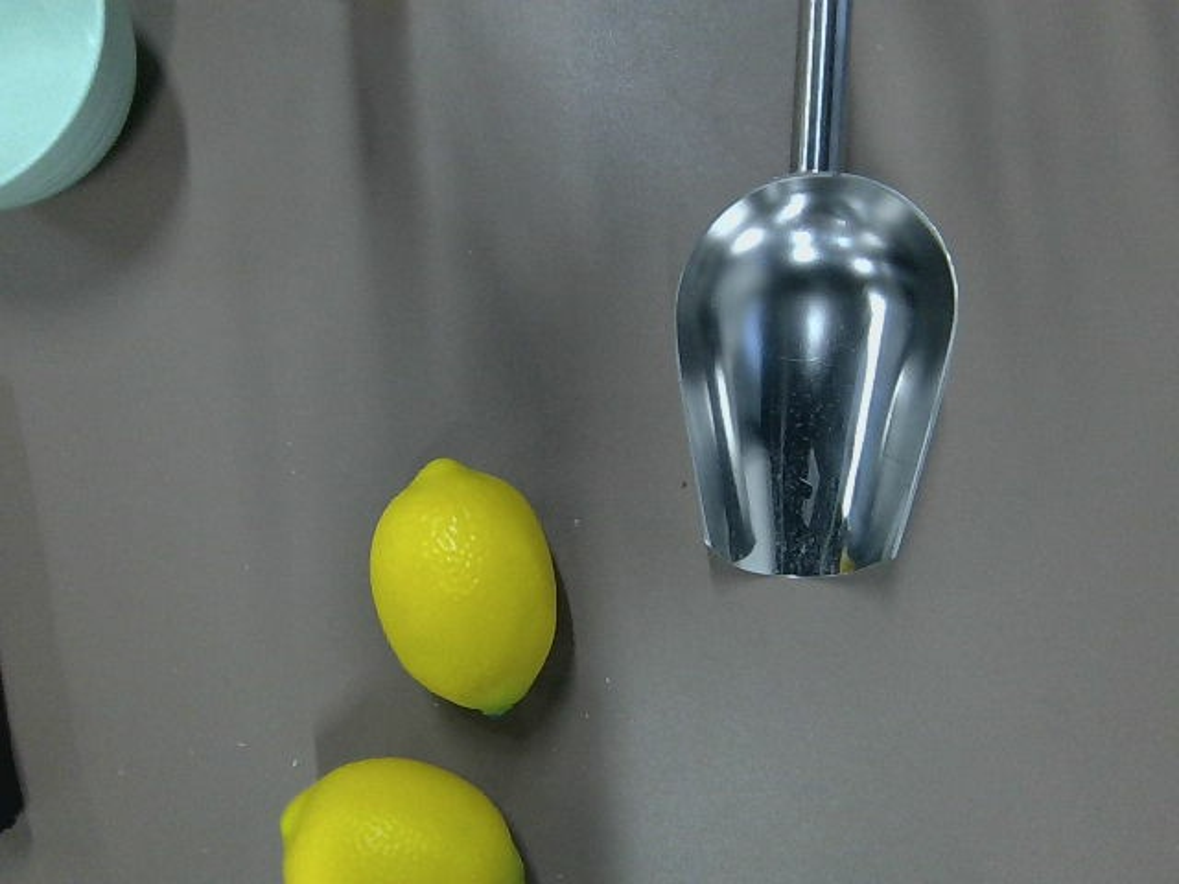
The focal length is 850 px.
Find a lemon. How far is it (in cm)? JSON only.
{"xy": [461, 566], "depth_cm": 28.6}
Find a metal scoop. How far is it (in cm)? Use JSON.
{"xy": [817, 302], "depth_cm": 29.7}
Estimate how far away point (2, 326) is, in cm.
37.6
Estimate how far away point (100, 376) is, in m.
0.370
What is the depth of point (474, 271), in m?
0.354
